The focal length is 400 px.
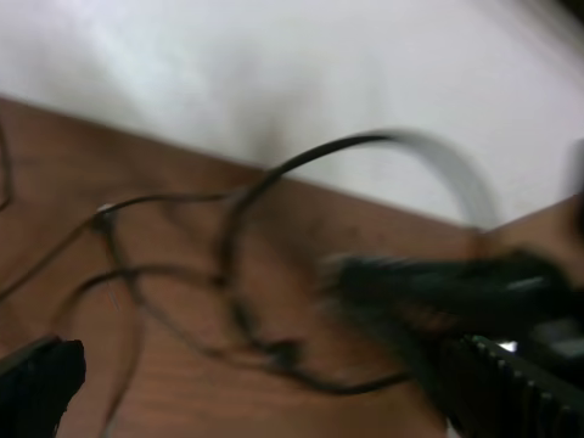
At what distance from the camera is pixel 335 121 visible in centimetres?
54.5

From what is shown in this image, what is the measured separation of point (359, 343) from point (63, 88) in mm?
529

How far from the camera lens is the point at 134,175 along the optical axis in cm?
49.0

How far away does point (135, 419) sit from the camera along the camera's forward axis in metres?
0.388

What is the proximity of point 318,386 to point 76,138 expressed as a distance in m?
0.446

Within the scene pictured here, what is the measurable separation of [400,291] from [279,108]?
1.276 ft

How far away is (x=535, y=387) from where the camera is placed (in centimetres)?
7.4

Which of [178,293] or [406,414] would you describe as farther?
[406,414]

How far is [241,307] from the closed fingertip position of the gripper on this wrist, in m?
0.428

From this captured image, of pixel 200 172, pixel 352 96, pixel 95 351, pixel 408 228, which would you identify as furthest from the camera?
pixel 408 228

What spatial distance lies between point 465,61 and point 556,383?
1.561ft

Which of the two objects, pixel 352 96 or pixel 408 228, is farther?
pixel 408 228

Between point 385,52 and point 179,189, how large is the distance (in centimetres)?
30.2

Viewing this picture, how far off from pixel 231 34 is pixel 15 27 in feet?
0.678

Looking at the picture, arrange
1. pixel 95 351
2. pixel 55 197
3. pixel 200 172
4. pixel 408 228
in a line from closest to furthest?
1. pixel 95 351
2. pixel 55 197
3. pixel 200 172
4. pixel 408 228

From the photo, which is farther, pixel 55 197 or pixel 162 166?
pixel 162 166

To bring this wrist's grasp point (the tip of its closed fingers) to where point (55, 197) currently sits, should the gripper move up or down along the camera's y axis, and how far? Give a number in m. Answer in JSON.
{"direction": "up", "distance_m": 0.058}

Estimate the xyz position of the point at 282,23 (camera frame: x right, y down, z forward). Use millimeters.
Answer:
(-10, -194, 393)

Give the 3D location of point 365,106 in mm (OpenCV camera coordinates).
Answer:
(95, -147, 524)

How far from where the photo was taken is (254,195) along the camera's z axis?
0.600 m

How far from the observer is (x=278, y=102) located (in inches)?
19.59

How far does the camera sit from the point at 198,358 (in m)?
0.451

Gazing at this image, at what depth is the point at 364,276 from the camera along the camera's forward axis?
17.0 centimetres

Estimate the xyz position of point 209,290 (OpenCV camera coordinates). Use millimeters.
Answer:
(-105, 90, 494)

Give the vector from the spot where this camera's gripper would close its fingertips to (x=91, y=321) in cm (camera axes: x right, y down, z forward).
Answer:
(-20.2, 7.4, 30.2)

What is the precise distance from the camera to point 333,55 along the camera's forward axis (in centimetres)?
43.9

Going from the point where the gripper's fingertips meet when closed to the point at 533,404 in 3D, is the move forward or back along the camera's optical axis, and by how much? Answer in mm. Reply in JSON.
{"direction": "back", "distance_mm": 24}
